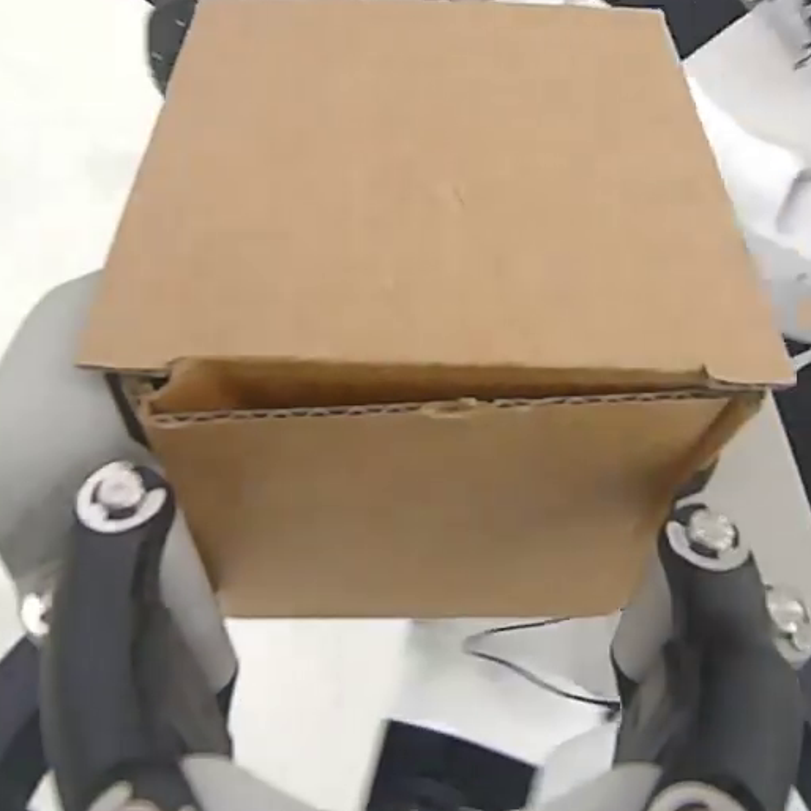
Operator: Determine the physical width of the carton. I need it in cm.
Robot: I'd estimate 8.4 cm.
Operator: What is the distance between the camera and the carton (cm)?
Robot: Estimated at 9.5 cm.
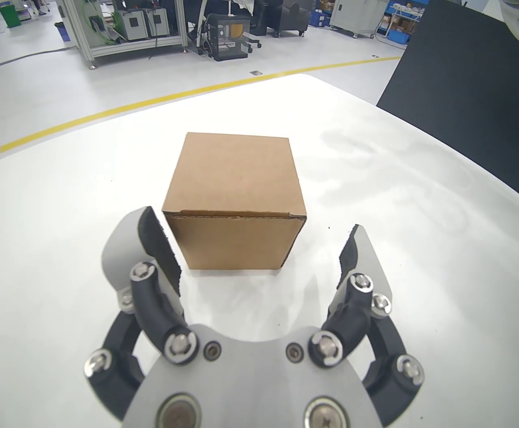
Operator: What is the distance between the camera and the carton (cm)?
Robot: Estimated at 11.3 cm.
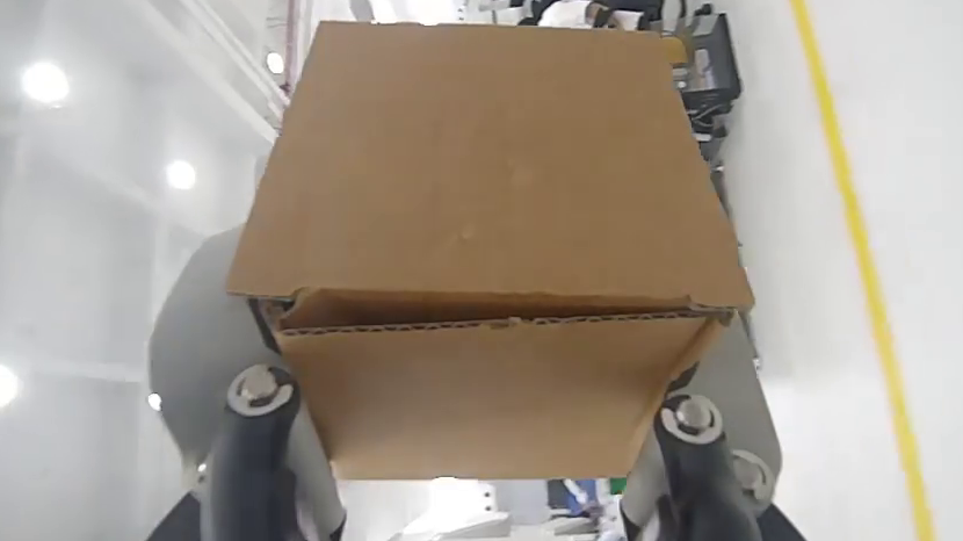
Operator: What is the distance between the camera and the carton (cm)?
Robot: Estimated at 9.7 cm.
